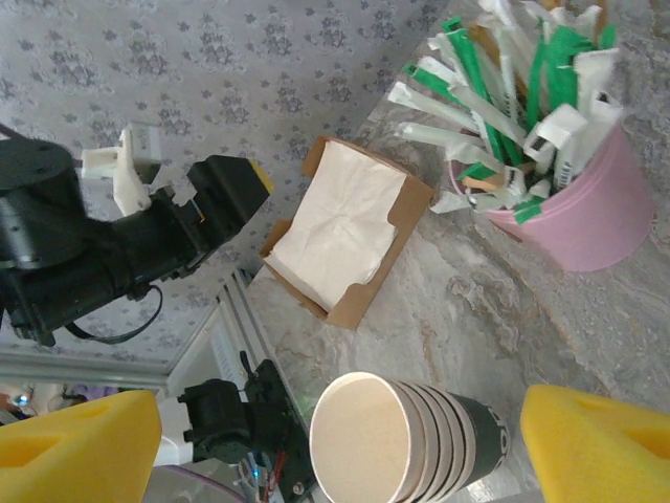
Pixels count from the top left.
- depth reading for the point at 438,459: 0.264 m.
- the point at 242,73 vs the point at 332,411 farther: The point at 242,73.
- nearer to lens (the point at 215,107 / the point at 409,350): The point at 409,350.
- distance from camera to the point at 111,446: 0.076 m.
